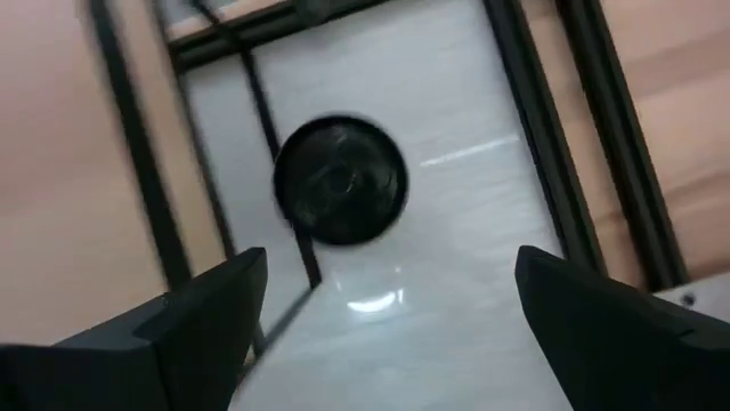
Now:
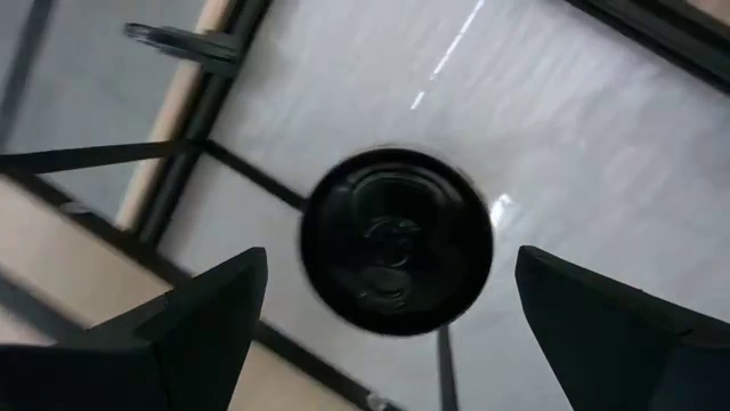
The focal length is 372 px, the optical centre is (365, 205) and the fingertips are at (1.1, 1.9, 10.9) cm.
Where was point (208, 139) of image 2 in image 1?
[249, 48]
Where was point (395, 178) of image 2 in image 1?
[369, 145]
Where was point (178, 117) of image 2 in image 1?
[243, 15]
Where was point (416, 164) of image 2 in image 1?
[392, 159]
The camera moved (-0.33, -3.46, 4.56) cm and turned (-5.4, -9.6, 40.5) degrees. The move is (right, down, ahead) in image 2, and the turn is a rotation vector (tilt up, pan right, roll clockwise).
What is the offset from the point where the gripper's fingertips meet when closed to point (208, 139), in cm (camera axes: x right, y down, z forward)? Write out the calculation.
Same point in image 1: (249, 48)
Lens distortion: small
Without the rotation = (249, 48) rotated by (5.4, 9.6, -40.5) degrees = (225, 110)
Shift in y = 110 − 139 = -29 px
Pixels from centre = 110 − 205 = -95 px
Depth = (focal length × move down − pixels from centre × move ahead) ÷ shift = (372 × (-3.46) − (-95) × 4.56) ÷ (-29) = (-1287.12 − (-433.2)) ÷ (-29) = -853.92 ÷ (-29) = 29.4 cm
Right of the camera = (x − centre x) × depth ÷ focal length = (208 − 365) × 29.4 ÷ 372 = -12.4 cm
Down from the camera = (y − centre y) × depth ÷ focal length = (139 − 205) × 29.4 ÷ 372 = -5.2 cm
From the fingertips = (right, down, depth) − fingertips = (-12.4, -5.2, 29.4) − (1.1, 1.9, 10.9) = (-13.5, -7.1, 18.5) cm
If I closed now, would that point be between the fingertips? no
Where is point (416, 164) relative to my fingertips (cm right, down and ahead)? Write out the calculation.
Same point in image 1: (392, 159)
Lens distortion: small
Without the rotation = (392, 159) rotated by (5.4, 9.6, -40.5) degrees = (401, 96)
Shift in y = 96 − 164 = -68 px
Pixels from centre = 96 − 205 = -109 px
Depth = (focal length × move down − pixels from centre × move ahead) ÷ shift = (372 × (-3.46) − (-109) × 4.56) ÷ (-68) = (-1287.12 − (-497.04)) ÷ (-68) = -790.08 ÷ (-68) = 11.6 cm
Right of the camera = (x − centre x) × depth ÷ focal length = (416 − 365) × 11.6 ÷ 372 = 1.6 cm
Down from the camera = (y − centre y) × depth ÷ focal length = (164 − 205) × 11.6 ÷ 372 = -1.3 cm
From the fingertips = (right, down, depth) − fingertips = (1.6, -1.3, 11.6) − (1.1, 1.9, 10.9) = (0.5, -3.2, 0.7) cm
If I closed now, would that point be between the fingertips? no
